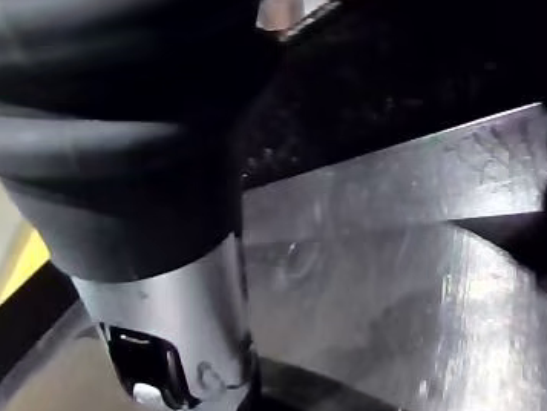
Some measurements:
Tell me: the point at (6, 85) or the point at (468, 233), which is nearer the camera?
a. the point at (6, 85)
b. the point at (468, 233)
a.
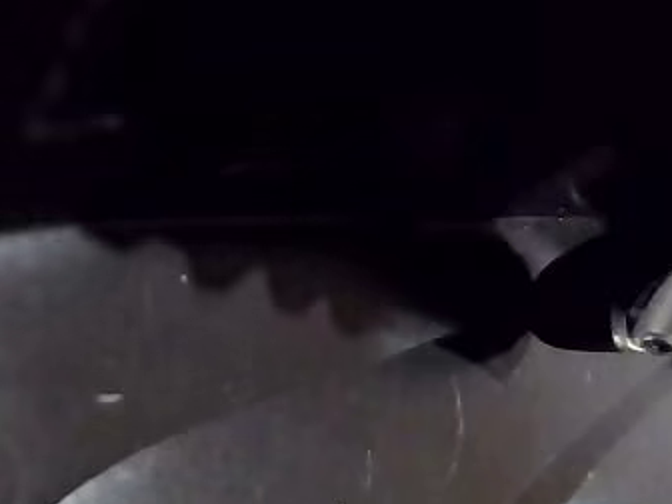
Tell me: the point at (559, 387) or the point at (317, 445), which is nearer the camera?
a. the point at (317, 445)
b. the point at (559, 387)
a.
